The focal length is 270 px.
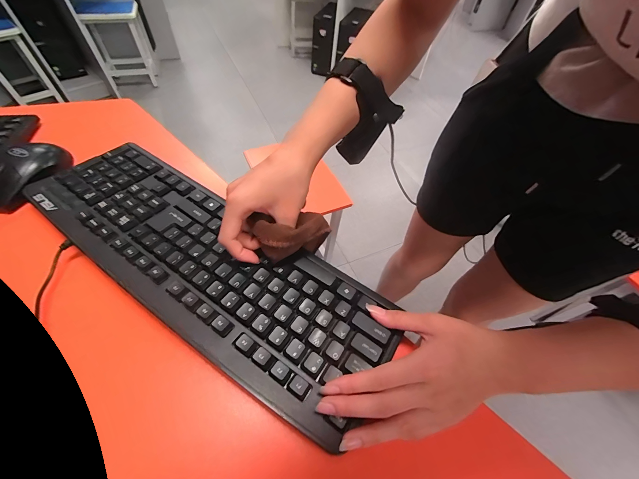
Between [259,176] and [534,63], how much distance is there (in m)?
0.337

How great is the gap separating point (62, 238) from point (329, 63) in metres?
2.476

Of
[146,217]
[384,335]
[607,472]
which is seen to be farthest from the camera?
[607,472]

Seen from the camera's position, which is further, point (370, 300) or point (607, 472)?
point (607, 472)

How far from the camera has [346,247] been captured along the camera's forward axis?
1.355 metres

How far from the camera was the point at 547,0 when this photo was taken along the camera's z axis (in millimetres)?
335

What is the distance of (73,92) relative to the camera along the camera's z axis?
1.972m

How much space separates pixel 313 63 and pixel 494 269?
2.474 meters

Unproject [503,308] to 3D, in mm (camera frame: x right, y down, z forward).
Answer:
(361, 135, 536)

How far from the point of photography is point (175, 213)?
315mm

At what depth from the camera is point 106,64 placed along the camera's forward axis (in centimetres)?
208.7

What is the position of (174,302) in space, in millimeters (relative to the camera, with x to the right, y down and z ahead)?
(-135, 59, 255)

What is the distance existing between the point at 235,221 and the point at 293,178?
6.7 centimetres

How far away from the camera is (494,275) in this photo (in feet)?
1.747

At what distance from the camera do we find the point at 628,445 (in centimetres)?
113.4

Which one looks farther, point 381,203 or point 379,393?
point 381,203

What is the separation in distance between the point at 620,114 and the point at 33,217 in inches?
24.22

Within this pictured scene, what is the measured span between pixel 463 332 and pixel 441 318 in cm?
2.0

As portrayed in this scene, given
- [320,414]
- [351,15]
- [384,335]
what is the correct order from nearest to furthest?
[320,414] → [384,335] → [351,15]

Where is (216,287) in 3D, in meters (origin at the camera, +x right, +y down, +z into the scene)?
(-0.098, 0.046, 0.258)

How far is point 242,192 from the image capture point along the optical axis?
0.814ft

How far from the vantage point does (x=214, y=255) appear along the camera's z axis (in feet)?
0.939
